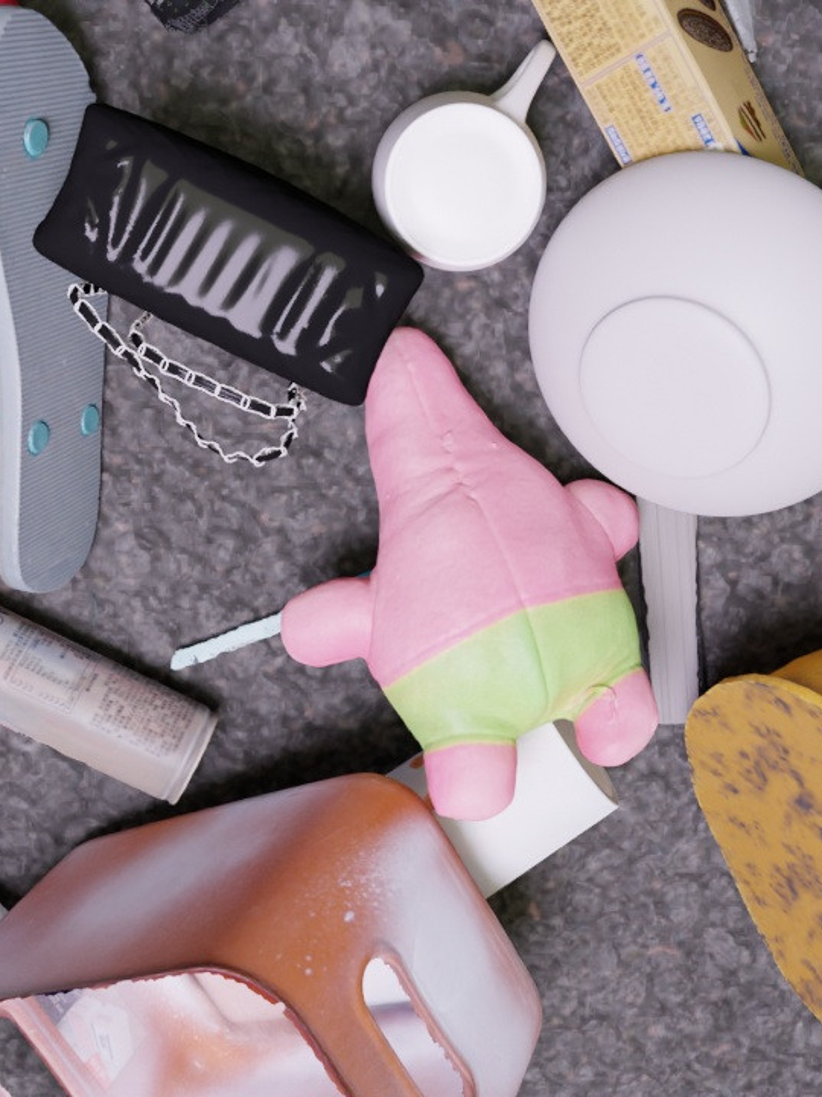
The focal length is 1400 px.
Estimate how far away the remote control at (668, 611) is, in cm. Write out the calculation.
Edges: (666, 507), (674, 724)
Actual size parallel to the image plane ≈ 11.4 cm
Size in pixels = √((674 − 666)² + (724 − 507)²) = 217 px
Distance from the camera = focal length × actual size / size in pixels = 1400 × 11.4 / 217 = 73.5 cm
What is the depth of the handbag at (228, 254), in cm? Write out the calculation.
Edges: (68, 170), (393, 330)
Actual size parallel to the image plane ≈ 16.2 cm
Size in pixels = √((393 − 68)² + (330 − 170)²) = 362 px
Distance from the camera = focal length × actual size / size in pixels = 1400 × 16.2 / 362 = 62.7 cm
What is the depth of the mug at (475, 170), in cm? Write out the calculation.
Edges: (548, 41), (427, 267)
Actual size parallel to the image plane ≈ 11.5 cm
Size in pixels = √((548 − 427)² + (267 − 41)²) = 256 px
Distance from the camera = focal length × actual size / size in pixels = 1400 × 11.5 / 256 = 62.9 cm
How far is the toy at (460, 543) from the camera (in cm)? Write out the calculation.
Edges: (398, 330), (488, 819)
Actual size parallel to the image plane ≈ 23.9 cm
Size in pixels = √((488 − 398)² + (819 − 330)²) = 497 px
Distance from the camera = focal length × actual size / size in pixels = 1400 × 23.9 / 497 = 67.3 cm
